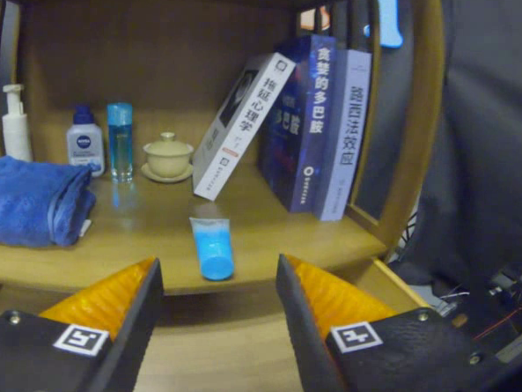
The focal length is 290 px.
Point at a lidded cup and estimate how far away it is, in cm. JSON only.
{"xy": [168, 158], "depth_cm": 44.0}
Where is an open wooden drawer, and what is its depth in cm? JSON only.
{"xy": [216, 362], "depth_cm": 22.2}
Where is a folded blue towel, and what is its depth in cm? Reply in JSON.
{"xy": [18, 202], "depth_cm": 24.2}
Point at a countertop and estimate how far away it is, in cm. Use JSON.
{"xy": [144, 230], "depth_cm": 31.8}
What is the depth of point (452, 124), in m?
0.76
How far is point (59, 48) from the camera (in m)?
0.43
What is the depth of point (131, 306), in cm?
9.6
